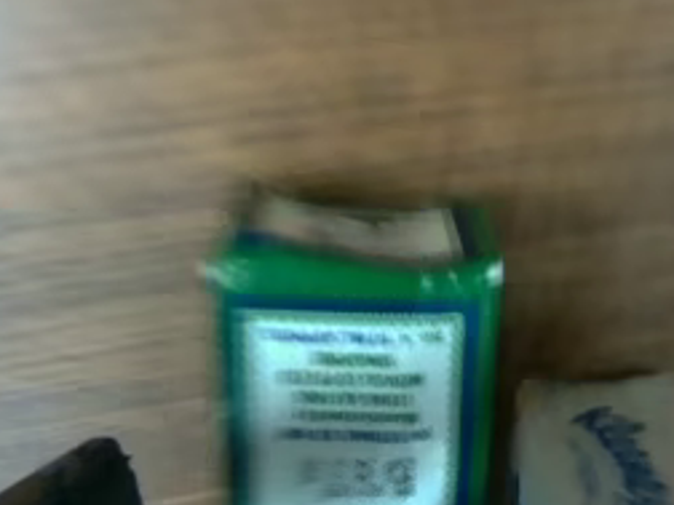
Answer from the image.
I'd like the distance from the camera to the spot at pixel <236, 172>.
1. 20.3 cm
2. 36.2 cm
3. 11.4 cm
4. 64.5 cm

3.

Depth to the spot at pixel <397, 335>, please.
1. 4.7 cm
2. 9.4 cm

2.

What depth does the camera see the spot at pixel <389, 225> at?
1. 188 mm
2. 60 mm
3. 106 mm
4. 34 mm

3.

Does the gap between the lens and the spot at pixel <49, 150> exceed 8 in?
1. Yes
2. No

2.

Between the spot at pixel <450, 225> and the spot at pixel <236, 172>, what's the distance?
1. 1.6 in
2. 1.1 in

2.

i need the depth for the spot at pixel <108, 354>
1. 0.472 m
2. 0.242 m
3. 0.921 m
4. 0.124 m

4.

